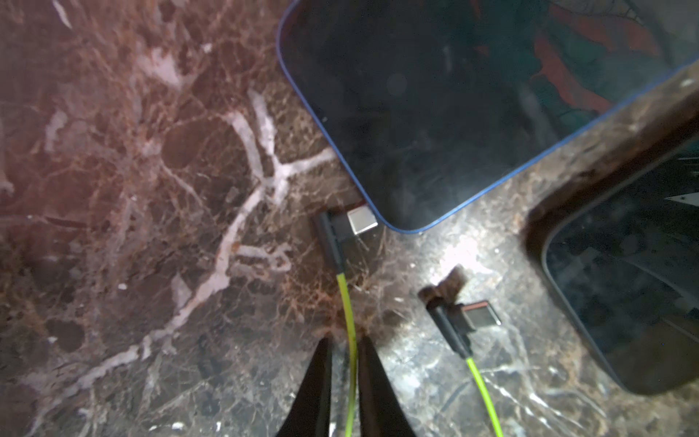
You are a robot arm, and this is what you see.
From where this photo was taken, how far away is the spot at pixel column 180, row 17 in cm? 7.5 cm.
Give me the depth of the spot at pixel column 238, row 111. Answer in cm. 8.0 cm.
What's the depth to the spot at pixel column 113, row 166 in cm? 8.7 cm.
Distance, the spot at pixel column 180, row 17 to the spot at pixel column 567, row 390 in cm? 18.1 cm.
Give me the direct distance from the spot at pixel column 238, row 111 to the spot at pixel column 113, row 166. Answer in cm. 5.1 cm.
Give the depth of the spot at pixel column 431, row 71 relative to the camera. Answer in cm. 6.9 cm.
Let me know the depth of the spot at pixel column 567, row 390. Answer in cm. 9.3 cm.
